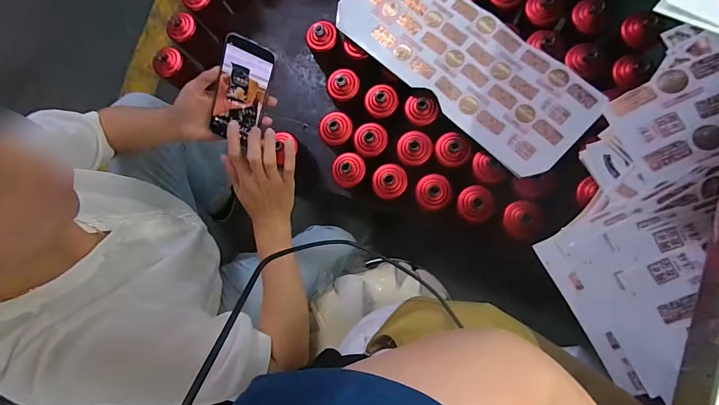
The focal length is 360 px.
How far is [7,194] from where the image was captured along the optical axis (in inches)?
13.63

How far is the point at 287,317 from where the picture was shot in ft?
1.798

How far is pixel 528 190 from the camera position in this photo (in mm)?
765

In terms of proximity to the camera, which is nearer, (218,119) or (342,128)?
(218,119)

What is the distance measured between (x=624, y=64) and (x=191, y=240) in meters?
0.954

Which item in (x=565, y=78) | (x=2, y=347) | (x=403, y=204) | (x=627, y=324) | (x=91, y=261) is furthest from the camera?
(x=403, y=204)

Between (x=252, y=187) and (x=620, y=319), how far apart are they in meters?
0.596

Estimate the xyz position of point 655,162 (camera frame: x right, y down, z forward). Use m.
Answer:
(0.462, -0.062, 0.568)

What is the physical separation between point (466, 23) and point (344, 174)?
43.1 cm

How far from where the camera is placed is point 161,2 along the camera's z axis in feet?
4.491

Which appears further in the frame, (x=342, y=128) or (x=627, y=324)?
(x=342, y=128)

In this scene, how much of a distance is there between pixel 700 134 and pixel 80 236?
90.4 cm

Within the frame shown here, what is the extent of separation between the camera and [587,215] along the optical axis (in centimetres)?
60.0

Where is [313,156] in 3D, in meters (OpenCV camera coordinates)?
(-0.130, -0.130, 1.037)

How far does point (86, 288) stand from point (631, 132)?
0.823m

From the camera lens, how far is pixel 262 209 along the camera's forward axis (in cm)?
53.9

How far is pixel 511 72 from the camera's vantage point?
2.570ft

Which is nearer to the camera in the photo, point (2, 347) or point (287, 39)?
point (2, 347)

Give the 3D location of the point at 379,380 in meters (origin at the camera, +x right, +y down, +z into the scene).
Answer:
(0.009, 0.080, 0.163)

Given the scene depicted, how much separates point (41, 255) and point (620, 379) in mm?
805

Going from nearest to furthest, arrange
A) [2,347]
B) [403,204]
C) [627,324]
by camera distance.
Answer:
[2,347]
[627,324]
[403,204]

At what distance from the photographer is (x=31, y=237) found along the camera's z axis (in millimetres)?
386

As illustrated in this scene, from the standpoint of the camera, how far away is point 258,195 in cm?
53.0
